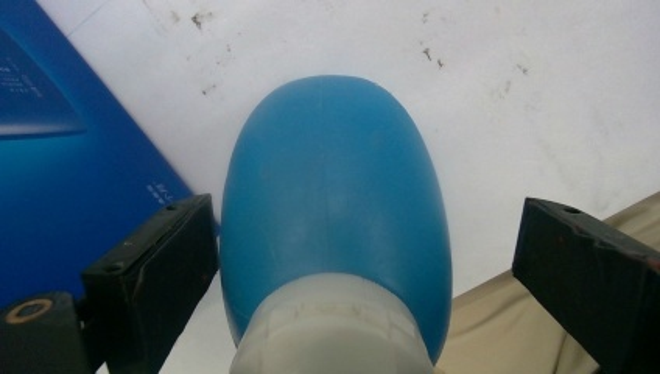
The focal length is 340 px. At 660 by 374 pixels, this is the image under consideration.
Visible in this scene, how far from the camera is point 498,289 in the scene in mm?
432

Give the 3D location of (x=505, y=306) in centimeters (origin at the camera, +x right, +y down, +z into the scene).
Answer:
(21.9, 14.8, 42.1)

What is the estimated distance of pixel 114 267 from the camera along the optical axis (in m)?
0.064

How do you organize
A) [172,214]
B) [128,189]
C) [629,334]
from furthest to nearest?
[128,189] > [172,214] > [629,334]

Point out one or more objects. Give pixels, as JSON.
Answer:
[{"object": "bottle", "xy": [335, 225]}]

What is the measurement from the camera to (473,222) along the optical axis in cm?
24.5

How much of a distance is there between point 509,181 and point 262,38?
7.58 inches

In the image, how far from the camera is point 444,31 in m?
0.211

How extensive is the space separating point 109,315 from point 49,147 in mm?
136

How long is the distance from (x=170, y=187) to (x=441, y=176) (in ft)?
0.595

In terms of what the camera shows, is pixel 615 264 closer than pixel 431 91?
Yes

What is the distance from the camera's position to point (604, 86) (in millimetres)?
219

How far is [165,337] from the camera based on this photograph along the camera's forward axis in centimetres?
7.4

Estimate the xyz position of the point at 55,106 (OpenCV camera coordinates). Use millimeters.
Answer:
(-141, -41, 172)

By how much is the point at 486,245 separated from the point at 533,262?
0.171 m

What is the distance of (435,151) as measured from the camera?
0.230 metres

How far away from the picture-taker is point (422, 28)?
0.210 metres
